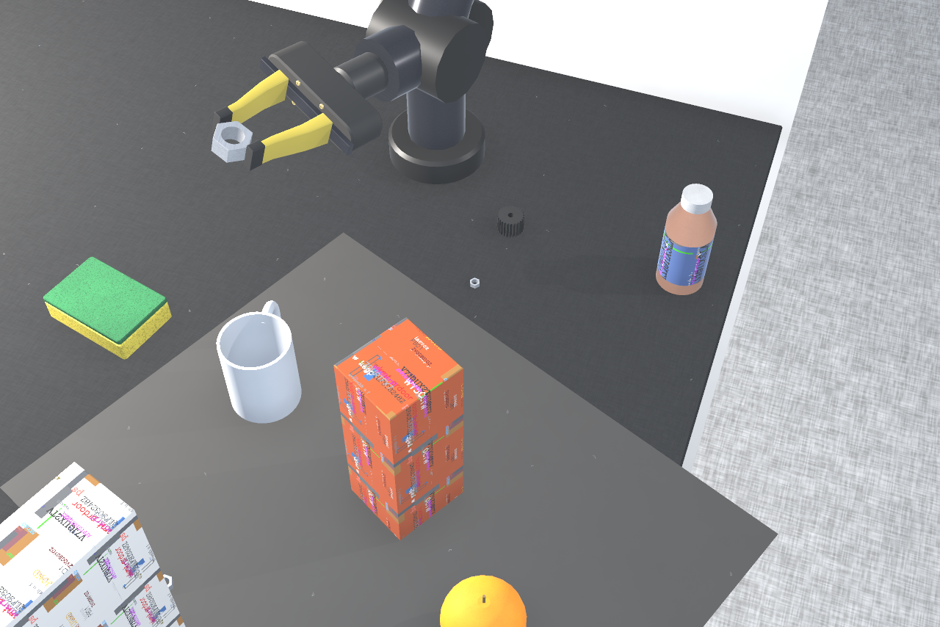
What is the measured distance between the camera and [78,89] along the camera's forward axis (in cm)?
140.5

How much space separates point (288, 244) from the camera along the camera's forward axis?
1.236 m

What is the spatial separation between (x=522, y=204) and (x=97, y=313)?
1.552 ft

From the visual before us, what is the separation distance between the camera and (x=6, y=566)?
2.165ft

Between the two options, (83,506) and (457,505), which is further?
(457,505)

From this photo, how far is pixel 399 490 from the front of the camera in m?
0.943

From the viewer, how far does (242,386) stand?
1.041 m

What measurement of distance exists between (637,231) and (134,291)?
1.776 ft

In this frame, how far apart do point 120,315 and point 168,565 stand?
275 millimetres

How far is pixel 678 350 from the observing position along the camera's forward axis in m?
1.145

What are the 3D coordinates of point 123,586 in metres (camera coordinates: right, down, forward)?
(-0.220, 0.174, 0.717)

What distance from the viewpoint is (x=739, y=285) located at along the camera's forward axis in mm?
1589

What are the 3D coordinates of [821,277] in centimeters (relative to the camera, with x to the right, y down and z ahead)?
(73.9, -7.5, 237.6)

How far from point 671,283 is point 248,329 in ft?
1.436

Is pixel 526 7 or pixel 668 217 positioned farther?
pixel 526 7

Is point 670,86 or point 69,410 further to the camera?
point 670,86

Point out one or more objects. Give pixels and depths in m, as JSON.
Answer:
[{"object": "box", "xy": [402, 426], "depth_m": 0.880}, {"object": "nut", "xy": [231, 133], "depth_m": 1.024}]

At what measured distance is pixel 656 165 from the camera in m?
1.321
